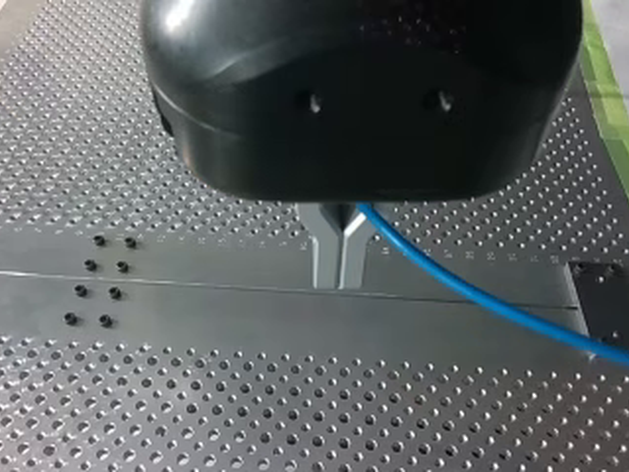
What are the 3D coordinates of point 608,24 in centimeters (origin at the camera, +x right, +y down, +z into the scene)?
(41.5, -29.9, 87.5)

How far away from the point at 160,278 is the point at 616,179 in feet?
1.602

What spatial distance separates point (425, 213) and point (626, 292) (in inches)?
7.64

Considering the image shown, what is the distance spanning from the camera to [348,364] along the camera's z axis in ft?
1.620

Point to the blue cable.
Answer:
[476, 301]

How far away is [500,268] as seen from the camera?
56.9 centimetres

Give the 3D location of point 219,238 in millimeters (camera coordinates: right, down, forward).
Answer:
(-93, 3, 579)

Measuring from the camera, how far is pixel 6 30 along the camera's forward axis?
2.654ft

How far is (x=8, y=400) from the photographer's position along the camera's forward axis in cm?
46.0

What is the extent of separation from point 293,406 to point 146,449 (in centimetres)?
11.6

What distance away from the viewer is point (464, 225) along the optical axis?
605mm

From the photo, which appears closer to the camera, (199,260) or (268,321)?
(268,321)

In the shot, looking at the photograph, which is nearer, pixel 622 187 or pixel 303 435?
pixel 303 435

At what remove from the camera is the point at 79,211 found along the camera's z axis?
0.596 m

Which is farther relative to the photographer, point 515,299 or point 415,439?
point 515,299

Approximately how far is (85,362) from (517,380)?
0.355 m

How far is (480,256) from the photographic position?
1.896 feet

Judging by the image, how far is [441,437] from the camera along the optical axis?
45.7 cm
